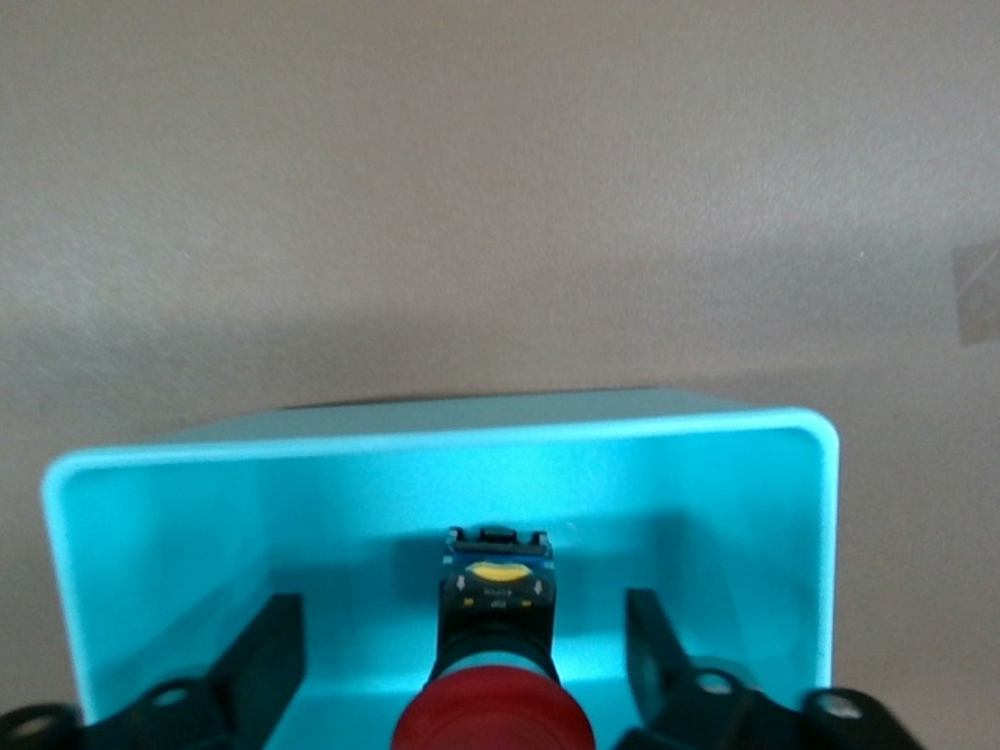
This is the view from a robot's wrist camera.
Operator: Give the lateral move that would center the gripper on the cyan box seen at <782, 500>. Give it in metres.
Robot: Roughly 0.068 m right.
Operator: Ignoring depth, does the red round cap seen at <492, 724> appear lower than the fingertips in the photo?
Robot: Yes.
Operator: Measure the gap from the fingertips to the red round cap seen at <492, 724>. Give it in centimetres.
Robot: Approximately 6.7 cm.
